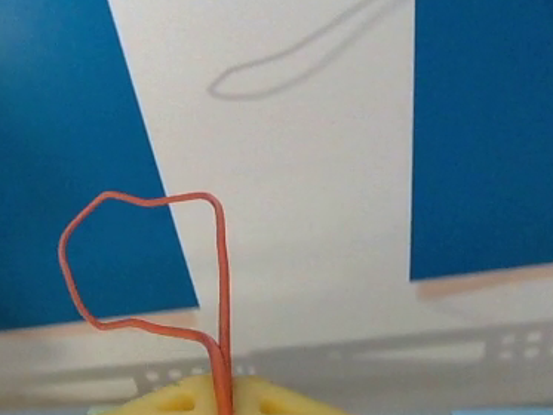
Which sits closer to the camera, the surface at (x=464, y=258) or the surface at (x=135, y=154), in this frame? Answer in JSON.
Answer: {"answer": "surface at (x=135, y=154)"}
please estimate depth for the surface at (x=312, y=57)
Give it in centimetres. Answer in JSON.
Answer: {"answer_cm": 25.2}
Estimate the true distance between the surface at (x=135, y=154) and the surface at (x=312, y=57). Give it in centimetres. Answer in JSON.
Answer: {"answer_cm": 9.5}
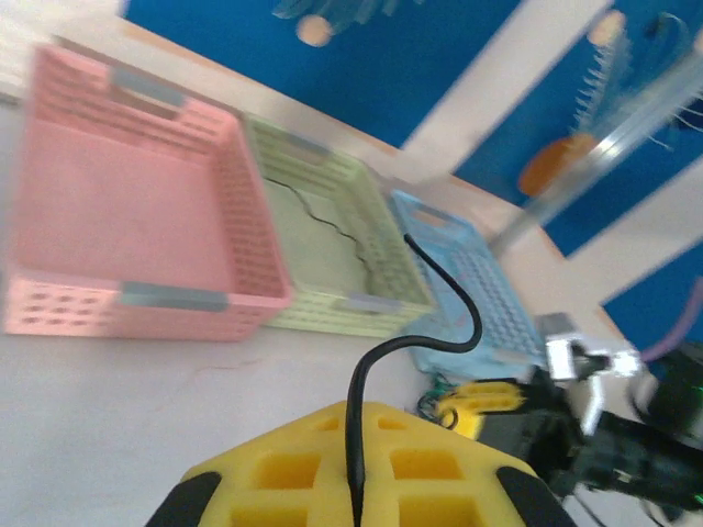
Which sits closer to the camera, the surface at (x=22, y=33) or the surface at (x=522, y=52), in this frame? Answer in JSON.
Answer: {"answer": "surface at (x=22, y=33)"}
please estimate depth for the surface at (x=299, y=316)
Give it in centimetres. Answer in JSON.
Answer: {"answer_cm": 45.3}
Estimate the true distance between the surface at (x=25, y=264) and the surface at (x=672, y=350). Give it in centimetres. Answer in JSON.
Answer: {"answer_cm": 50.4}
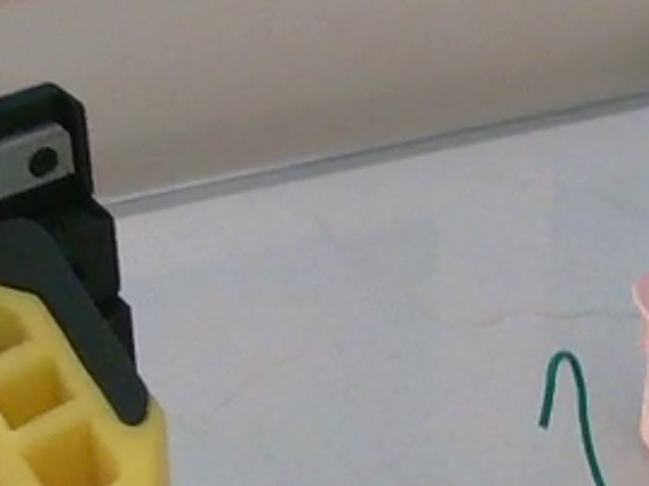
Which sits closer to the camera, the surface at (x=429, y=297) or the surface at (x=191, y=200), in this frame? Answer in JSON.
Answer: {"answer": "surface at (x=429, y=297)"}
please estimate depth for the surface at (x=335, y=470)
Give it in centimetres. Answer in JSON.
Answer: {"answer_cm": 41.1}
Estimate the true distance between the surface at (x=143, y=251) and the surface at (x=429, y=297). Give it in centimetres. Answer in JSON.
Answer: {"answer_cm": 17.6}
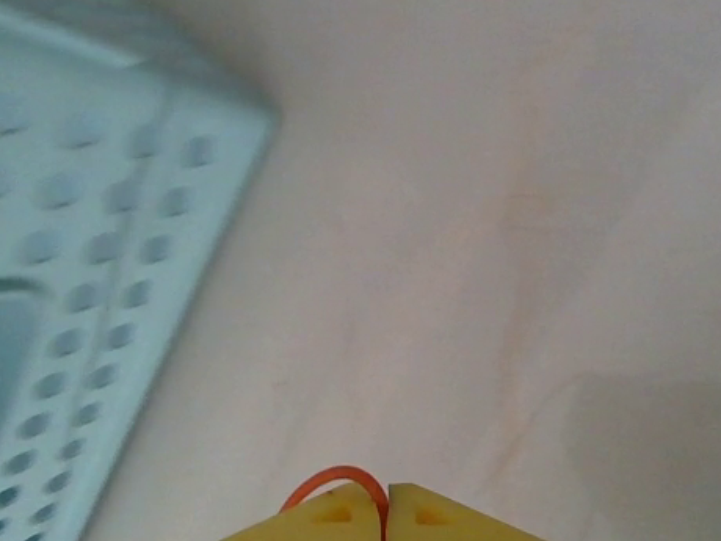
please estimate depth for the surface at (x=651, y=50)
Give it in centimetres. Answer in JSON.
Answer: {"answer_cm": 11.0}
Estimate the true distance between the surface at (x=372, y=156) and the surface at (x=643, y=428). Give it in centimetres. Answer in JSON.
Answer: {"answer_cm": 8.4}
